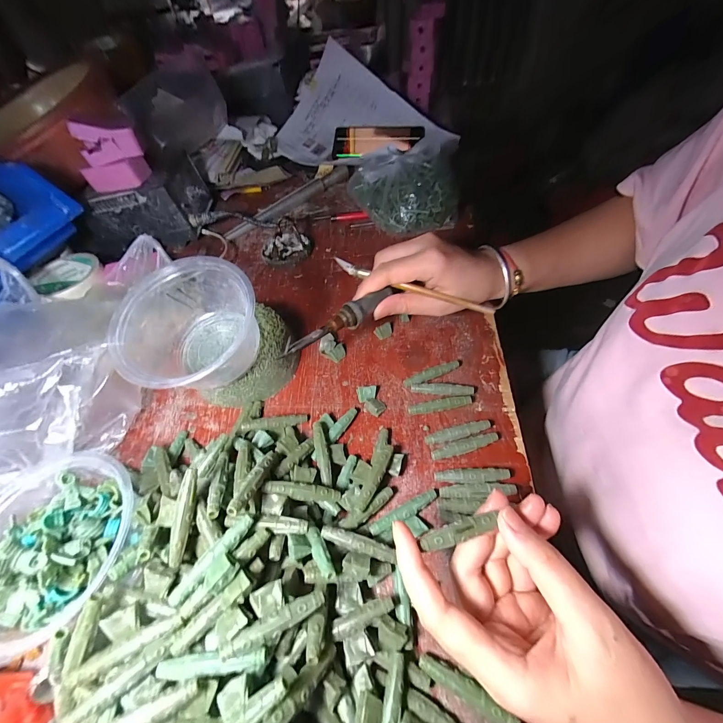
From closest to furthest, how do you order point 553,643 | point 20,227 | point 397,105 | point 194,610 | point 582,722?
point 582,722
point 553,643
point 194,610
point 20,227
point 397,105

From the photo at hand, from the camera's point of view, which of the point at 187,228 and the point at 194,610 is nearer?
the point at 194,610

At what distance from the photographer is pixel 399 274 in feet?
0.942

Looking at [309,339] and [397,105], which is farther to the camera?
[397,105]

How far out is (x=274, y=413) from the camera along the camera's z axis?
1.015 ft

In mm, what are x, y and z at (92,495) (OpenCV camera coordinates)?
(-197, 98, 236)

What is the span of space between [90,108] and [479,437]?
2.104ft

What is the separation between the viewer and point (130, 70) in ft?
2.004

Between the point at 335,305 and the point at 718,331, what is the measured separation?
0.318m

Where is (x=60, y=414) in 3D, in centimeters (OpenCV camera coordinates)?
(-23.4, 4.2, 25.1)

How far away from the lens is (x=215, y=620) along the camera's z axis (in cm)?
18.0

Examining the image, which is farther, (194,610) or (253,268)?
(253,268)

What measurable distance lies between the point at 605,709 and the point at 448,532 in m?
0.089

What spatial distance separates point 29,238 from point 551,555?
0.575 meters

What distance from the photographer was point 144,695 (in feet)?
0.548

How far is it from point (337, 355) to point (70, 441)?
232mm

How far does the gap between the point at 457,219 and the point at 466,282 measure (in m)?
0.228

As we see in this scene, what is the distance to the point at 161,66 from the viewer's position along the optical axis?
1.854ft

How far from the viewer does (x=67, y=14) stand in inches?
37.80

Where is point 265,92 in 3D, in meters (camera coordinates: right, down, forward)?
(-0.169, -0.478, 0.574)

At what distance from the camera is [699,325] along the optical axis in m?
0.183

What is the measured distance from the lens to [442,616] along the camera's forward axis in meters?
0.161

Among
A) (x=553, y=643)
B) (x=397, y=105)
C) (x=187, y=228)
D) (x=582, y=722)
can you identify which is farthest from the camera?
(x=397, y=105)
